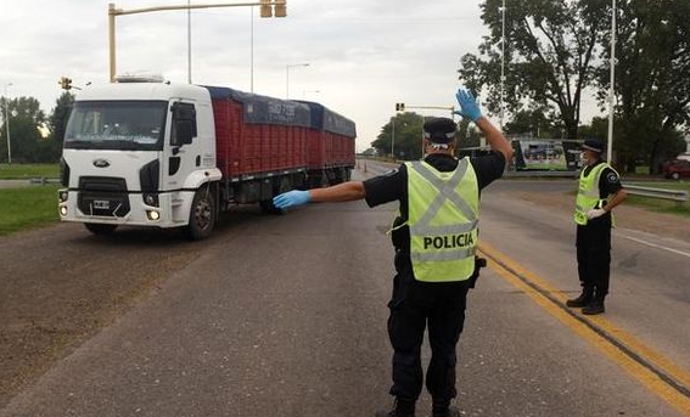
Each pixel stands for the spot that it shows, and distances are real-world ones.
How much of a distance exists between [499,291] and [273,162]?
10313 millimetres

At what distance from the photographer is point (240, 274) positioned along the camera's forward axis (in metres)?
9.29

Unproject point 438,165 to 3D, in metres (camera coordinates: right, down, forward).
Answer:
(0.51, -0.23, 3.99)

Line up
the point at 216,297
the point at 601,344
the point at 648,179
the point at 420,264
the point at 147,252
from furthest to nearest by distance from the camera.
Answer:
the point at 648,179, the point at 147,252, the point at 216,297, the point at 601,344, the point at 420,264

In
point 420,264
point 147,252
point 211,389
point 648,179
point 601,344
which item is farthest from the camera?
point 648,179

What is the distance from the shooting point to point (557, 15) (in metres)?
54.6

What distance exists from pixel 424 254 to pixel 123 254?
8.04 meters

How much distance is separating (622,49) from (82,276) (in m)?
50.6

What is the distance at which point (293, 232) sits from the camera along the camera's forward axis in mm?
14504

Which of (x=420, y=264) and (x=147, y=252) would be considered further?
(x=147, y=252)

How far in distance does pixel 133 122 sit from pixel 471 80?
4915 cm

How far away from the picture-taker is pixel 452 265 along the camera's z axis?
12.9 feet

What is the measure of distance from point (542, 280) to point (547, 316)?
2125mm

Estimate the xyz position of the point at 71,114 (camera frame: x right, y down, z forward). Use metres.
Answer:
(-4.71, -1.61, 12.44)

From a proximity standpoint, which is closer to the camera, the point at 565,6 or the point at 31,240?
the point at 31,240

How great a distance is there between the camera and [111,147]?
38.7 feet

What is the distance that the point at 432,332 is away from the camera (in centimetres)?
413

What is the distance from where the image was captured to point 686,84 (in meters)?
52.6

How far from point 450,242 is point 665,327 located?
11.6 ft

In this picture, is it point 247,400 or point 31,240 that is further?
point 31,240

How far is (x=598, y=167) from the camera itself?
24.1 ft

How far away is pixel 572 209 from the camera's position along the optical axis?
2266 centimetres

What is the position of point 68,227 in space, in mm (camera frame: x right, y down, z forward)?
(-5596, 395, 14665)
